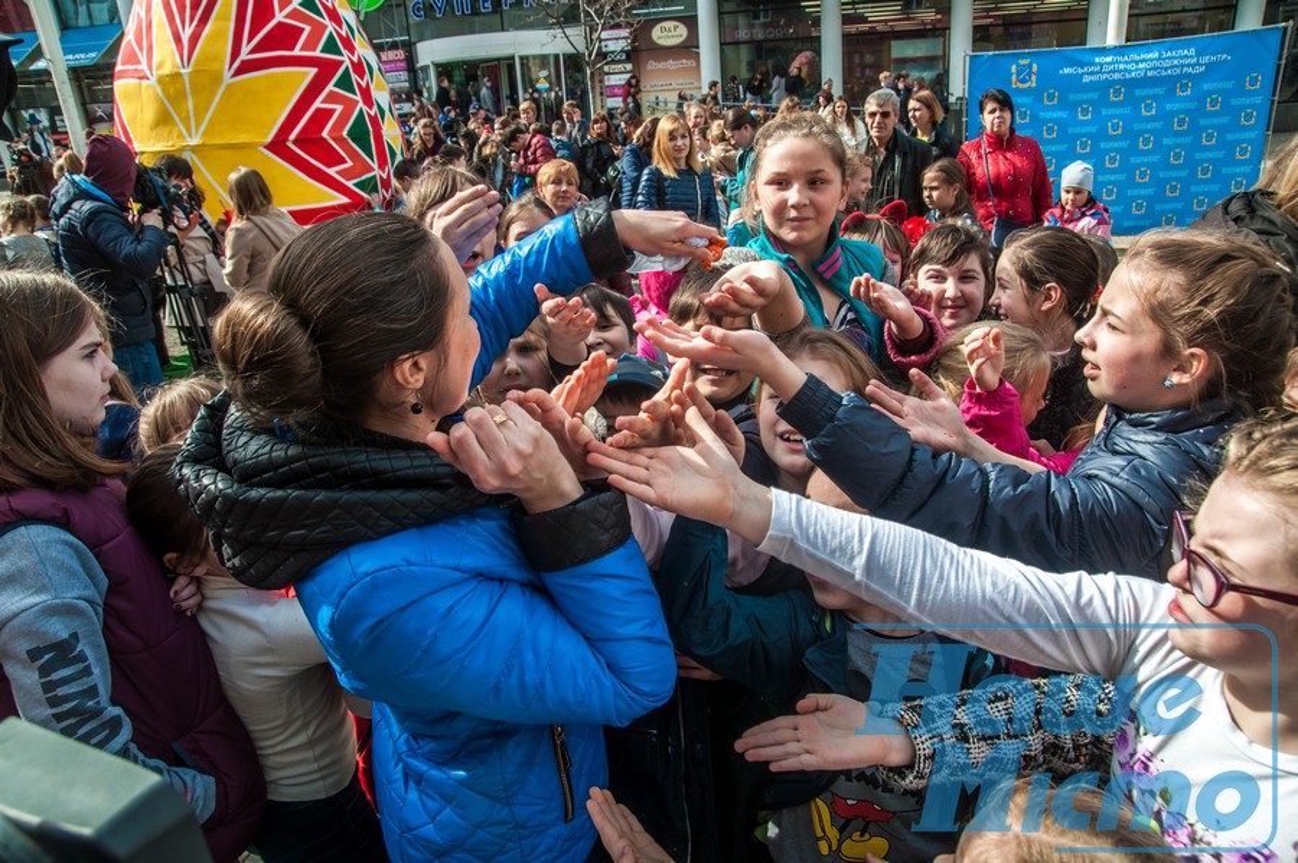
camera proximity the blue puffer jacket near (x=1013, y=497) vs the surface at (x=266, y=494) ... surface at (x=266, y=494)
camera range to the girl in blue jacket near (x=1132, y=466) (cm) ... 120.0
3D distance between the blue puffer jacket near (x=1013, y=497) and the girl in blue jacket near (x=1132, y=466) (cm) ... 14.9
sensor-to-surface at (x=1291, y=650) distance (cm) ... 91.1
